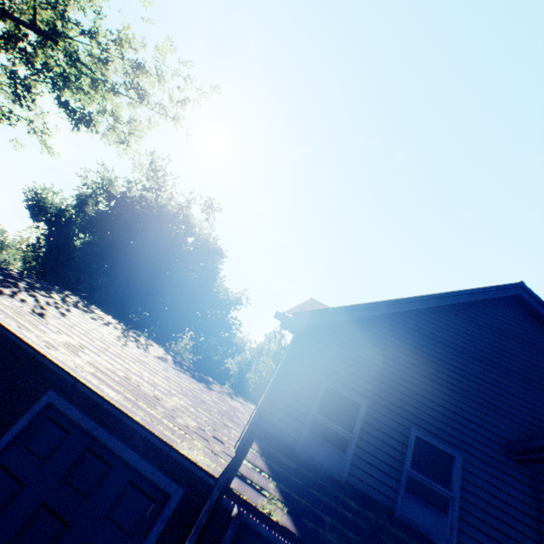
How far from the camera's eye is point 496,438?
5.80 metres

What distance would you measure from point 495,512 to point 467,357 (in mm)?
3038

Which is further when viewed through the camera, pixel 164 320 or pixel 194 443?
pixel 164 320

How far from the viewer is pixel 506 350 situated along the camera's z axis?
23.2 feet

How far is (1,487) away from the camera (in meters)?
4.76

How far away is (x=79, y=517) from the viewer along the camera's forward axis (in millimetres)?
4609

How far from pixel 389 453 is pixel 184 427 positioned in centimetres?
409

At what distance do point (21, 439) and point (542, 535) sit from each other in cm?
975

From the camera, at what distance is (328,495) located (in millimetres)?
4645

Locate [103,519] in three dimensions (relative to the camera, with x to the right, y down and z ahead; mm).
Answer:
(-2862, 4202, 4613)

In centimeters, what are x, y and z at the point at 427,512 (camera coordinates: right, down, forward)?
(731, 1130, 1275)

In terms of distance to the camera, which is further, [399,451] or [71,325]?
[71,325]

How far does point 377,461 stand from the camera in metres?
5.37

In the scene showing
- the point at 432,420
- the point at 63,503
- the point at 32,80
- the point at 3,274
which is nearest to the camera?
the point at 63,503

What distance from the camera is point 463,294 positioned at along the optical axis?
7.51m

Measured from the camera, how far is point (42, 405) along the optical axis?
5516 mm

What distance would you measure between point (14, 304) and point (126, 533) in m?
5.55

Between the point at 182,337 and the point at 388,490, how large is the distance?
40.9 metres

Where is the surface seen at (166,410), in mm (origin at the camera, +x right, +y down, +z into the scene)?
(-2064, 2710, 5305)

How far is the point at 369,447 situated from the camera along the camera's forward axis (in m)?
5.51

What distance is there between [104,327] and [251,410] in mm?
5820

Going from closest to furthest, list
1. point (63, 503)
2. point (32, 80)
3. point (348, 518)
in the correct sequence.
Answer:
point (348, 518)
point (63, 503)
point (32, 80)

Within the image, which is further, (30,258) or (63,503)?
(30,258)
